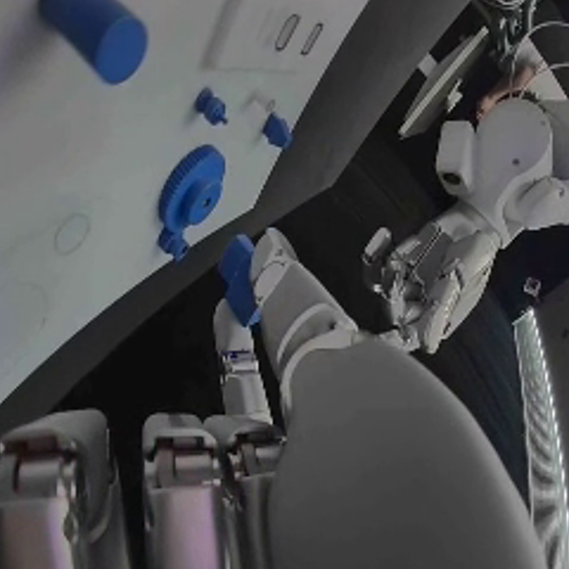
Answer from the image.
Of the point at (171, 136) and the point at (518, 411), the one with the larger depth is the point at (518, 411).
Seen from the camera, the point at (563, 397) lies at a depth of 1.62 m.
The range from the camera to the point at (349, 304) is 1.10 m.
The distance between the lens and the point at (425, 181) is 2.61 m.
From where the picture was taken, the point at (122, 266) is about 0.23 m away.
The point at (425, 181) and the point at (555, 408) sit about 1.80 m from each other.
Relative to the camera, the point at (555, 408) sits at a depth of 1.62 m.
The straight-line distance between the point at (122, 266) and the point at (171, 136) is 0.09 m.
